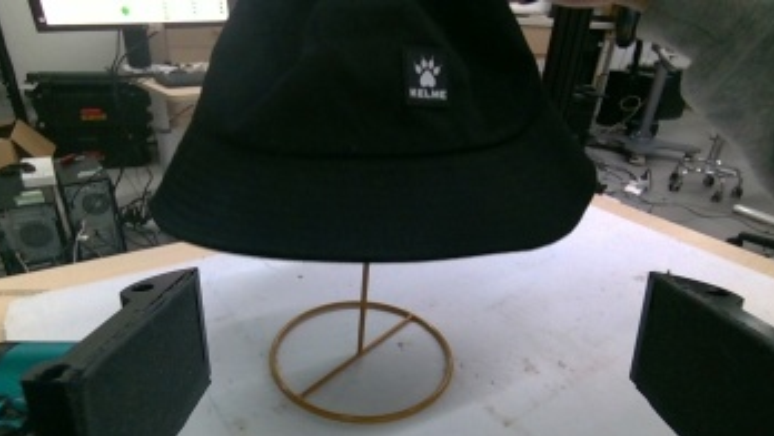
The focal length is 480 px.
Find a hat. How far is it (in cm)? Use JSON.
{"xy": [379, 147], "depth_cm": 27.3}
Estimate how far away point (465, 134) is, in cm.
28.5
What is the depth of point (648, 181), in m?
2.932
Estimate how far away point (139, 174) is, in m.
2.678
